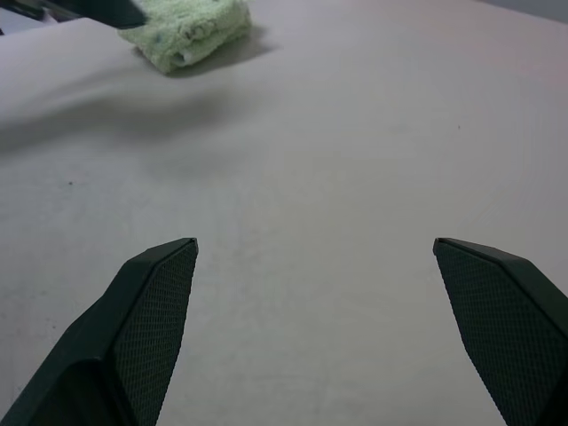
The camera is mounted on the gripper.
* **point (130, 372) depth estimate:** 0.061 metres.
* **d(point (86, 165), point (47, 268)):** 0.096 metres.
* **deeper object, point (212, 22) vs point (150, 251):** Point (212, 22).
